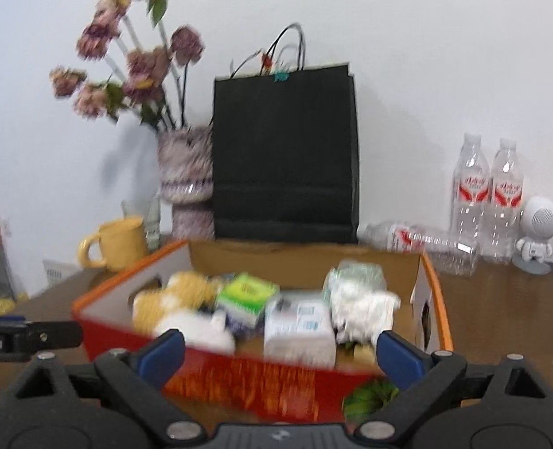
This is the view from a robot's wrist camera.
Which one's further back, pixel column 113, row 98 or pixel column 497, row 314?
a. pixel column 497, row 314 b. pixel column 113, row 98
b.
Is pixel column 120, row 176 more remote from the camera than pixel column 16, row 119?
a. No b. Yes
a.
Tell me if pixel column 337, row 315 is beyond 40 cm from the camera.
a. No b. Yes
a.
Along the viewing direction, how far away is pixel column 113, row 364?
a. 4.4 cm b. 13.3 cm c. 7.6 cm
c.
